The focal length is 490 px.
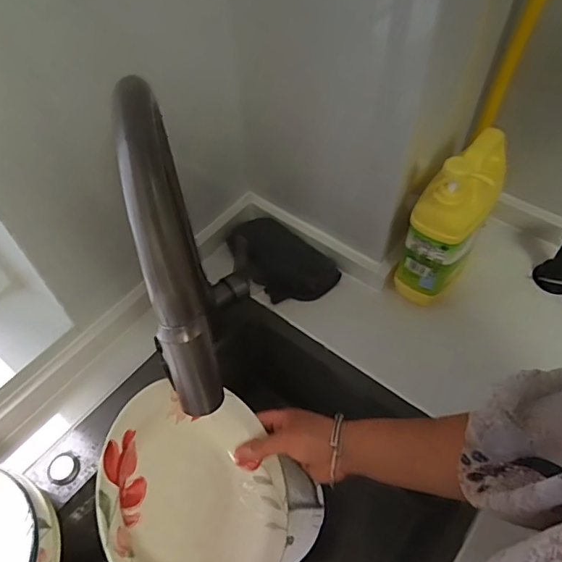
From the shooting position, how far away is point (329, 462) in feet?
1.56

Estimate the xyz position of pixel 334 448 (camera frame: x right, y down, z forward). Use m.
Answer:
(0.051, 0.163, 0.465)

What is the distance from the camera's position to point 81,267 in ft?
1.97

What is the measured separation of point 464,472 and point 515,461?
1.62 inches

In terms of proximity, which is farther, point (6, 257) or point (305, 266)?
point (305, 266)

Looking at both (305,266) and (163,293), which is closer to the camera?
(163,293)

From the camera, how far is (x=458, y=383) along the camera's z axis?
0.75 meters

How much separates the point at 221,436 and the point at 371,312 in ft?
1.12

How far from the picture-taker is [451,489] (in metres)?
0.44

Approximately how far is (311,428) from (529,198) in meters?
0.53

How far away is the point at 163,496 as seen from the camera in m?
0.43

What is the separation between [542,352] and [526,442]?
1.188 feet

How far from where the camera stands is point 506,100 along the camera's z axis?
68.4cm

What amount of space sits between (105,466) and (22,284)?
390mm

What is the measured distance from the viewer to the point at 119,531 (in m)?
0.37

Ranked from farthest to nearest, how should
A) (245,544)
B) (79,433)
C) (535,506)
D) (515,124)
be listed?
(515,124) → (79,433) → (245,544) → (535,506)

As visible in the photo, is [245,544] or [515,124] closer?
[245,544]

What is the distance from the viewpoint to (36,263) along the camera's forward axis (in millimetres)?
557

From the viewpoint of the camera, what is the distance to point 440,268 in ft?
2.05

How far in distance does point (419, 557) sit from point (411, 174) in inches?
23.61

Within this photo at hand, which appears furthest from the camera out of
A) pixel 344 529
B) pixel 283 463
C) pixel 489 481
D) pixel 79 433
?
pixel 344 529

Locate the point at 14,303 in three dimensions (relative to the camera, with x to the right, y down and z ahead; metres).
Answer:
(-0.382, 0.034, 0.681)

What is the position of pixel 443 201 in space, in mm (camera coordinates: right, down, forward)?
(180, -87, 551)
